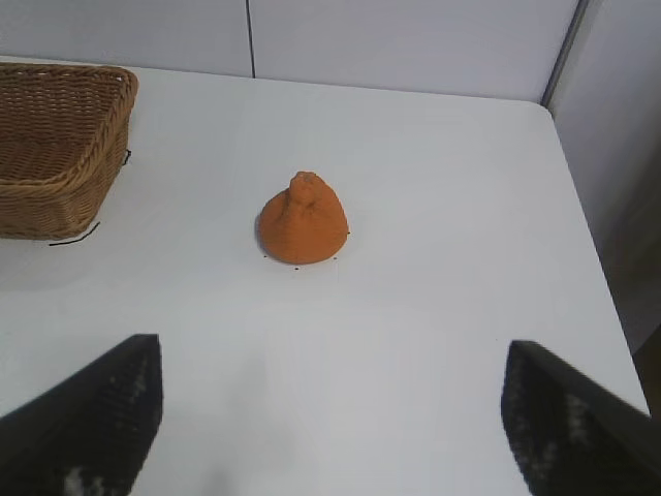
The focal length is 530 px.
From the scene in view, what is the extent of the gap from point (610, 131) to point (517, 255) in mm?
277

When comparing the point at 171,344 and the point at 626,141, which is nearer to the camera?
the point at 171,344

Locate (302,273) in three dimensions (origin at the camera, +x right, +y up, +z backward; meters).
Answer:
(-0.027, -0.032, -0.455)

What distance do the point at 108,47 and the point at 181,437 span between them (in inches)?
21.53

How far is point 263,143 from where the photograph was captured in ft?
1.949

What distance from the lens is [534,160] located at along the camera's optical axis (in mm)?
577

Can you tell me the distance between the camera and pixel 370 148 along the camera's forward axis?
1.937 ft

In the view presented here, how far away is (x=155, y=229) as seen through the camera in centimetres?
49.0

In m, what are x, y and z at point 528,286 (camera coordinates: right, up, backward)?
(0.164, -0.042, -0.448)

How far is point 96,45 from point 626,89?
0.651m

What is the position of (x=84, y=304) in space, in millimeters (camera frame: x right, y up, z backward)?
(-200, -54, -428)

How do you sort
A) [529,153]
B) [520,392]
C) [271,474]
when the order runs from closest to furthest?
[520,392]
[271,474]
[529,153]

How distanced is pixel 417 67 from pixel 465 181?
19.2 cm

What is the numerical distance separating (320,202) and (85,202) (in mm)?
204

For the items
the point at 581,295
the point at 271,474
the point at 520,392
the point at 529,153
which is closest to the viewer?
the point at 520,392

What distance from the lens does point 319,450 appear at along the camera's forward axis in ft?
1.135

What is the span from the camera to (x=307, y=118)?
2.075 feet

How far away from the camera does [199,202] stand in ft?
1.704

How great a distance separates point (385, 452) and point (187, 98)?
492 mm

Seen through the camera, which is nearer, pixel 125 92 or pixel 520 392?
pixel 520 392

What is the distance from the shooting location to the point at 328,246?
0.454 meters

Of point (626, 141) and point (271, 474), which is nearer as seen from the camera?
point (271, 474)

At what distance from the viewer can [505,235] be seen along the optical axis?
49.2 cm
